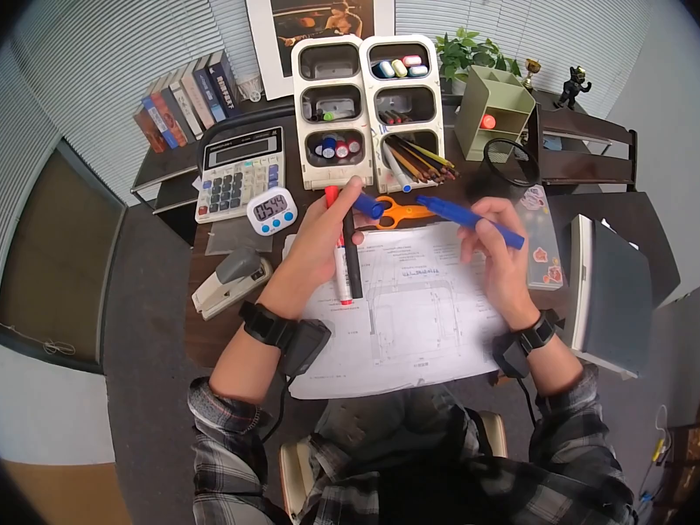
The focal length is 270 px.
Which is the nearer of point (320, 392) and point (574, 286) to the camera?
point (320, 392)

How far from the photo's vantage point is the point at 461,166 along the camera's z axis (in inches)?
16.41

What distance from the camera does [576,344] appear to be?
1.090 ft

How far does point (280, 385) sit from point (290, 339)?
0.076 meters

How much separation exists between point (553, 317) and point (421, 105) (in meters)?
0.375

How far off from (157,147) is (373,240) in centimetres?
98.7

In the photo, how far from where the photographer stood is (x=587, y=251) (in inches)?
15.42

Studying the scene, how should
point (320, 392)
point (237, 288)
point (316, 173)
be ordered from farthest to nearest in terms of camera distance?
point (316, 173), point (237, 288), point (320, 392)

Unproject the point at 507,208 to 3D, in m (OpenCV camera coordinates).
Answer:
(0.166, -0.056, 0.244)

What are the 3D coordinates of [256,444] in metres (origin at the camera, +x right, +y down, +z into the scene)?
(-0.113, 0.220, 0.256)

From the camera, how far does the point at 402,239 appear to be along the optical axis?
1.145 ft

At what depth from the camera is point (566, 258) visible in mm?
447

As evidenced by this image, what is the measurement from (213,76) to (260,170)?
570mm

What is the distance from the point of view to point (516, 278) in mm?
237

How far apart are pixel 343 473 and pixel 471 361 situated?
28.6 cm

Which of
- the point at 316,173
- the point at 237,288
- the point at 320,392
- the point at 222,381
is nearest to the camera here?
the point at 222,381

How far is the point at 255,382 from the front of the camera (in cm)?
26.4

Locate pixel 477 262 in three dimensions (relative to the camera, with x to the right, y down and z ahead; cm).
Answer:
(16.8, 0.1, 32.7)

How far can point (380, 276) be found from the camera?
1.092 feet

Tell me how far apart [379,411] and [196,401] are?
29.3cm

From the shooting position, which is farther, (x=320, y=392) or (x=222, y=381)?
(x=320, y=392)

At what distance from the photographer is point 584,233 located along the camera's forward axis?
40.9 centimetres

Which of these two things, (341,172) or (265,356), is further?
(341,172)
